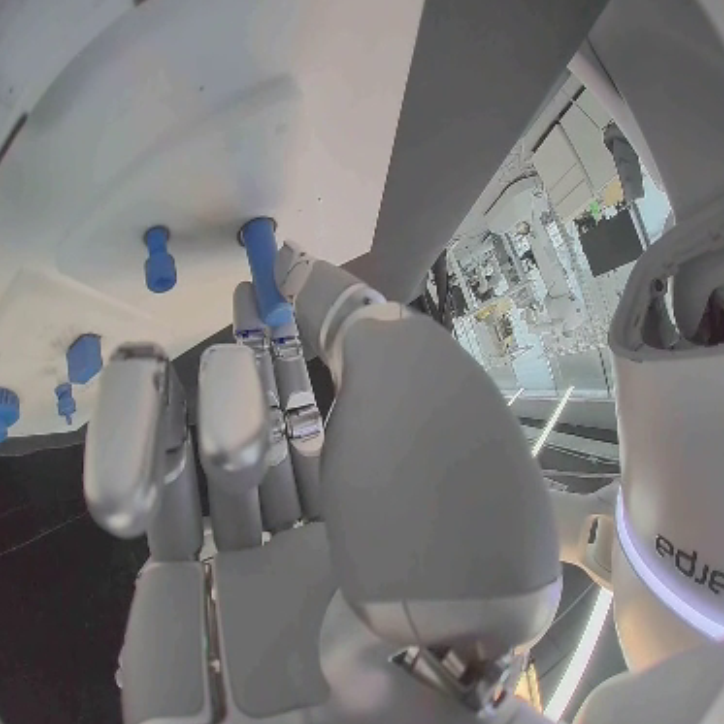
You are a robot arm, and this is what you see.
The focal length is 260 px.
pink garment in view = no
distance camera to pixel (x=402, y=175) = 15.9cm
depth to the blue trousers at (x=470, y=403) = no blue trousers in view
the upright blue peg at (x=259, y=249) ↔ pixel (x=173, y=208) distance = 4.2cm
